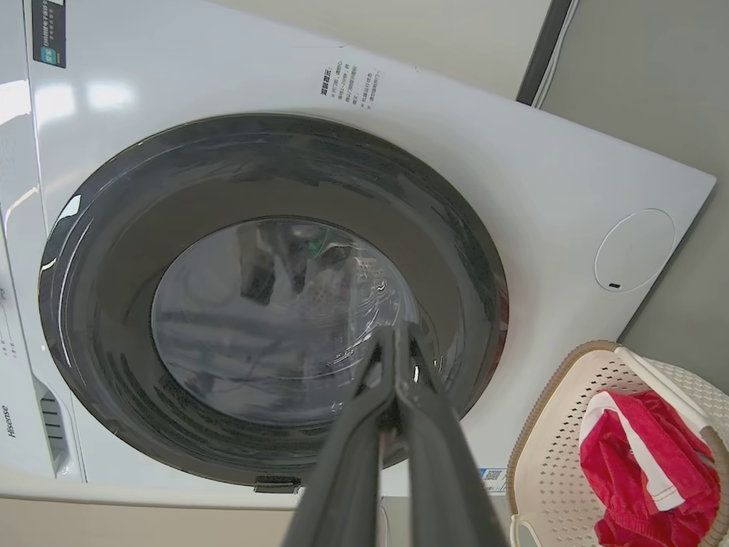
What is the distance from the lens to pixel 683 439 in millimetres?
367

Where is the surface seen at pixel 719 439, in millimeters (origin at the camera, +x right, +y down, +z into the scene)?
(272, 126, 258)

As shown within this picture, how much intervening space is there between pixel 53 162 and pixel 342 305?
0.317 metres

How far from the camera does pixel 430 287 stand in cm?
43.4

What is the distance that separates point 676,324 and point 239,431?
60.0cm

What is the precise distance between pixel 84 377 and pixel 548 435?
22.34 inches

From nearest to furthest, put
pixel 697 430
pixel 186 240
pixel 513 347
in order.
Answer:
pixel 697 430, pixel 186 240, pixel 513 347

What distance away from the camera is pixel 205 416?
19.73 inches

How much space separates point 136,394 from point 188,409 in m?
0.064

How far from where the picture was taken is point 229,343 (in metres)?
0.495

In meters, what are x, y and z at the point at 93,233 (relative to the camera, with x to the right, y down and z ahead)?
(-0.240, -0.036, 0.358)

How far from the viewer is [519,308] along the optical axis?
479 mm

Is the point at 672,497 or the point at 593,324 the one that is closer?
the point at 672,497

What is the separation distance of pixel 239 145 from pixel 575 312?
44.6cm

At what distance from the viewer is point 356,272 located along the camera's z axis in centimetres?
46.4

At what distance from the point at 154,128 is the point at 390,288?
284 mm

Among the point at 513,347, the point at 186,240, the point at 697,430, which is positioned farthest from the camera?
the point at 513,347

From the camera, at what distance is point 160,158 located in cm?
33.3

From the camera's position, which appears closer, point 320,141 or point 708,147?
point 320,141

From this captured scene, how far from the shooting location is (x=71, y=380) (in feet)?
1.376

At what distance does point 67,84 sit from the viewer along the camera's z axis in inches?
13.57

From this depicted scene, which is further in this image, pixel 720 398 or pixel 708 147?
pixel 708 147

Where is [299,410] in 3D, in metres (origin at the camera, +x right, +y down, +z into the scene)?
(-0.092, 0.194, 0.538)
